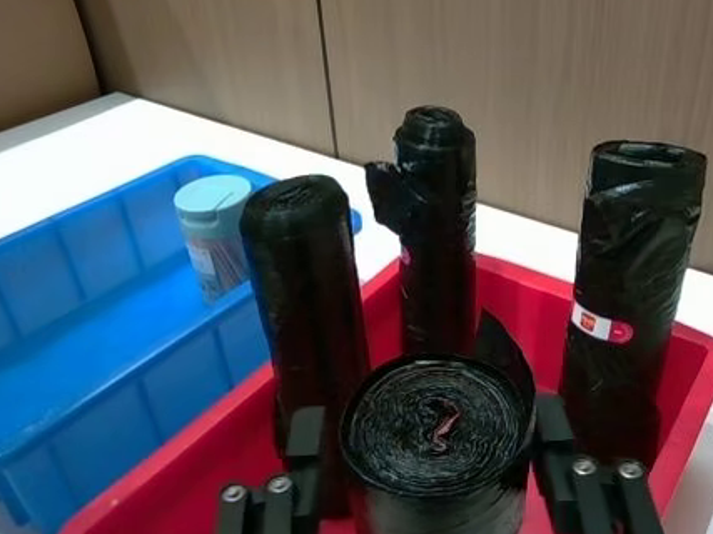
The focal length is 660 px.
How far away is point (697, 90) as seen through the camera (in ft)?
1.294

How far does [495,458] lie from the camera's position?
6.17 inches

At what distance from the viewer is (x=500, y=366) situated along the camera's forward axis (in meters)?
0.167

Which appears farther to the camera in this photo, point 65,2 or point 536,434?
point 65,2

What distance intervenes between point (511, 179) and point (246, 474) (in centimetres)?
32.5

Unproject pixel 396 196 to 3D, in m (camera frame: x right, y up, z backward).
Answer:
(0.020, 0.034, -0.313)

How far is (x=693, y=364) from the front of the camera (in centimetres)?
29.8

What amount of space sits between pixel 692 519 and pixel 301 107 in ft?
1.611

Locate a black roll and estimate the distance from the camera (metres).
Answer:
[436, 428], 0.155 metres

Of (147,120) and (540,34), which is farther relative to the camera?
(147,120)

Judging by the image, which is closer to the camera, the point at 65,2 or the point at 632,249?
the point at 632,249

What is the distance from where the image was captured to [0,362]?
1.434 ft

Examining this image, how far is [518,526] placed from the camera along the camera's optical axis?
0.148m

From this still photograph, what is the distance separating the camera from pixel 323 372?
272 millimetres

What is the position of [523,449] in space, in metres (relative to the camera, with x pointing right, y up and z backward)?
(0.038, -0.042, -0.151)

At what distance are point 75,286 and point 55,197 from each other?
0.668 ft

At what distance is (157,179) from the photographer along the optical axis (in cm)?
48.7

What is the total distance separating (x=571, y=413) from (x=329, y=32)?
0.406m

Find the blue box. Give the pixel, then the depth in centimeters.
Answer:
(34, 321), 45.2 centimeters
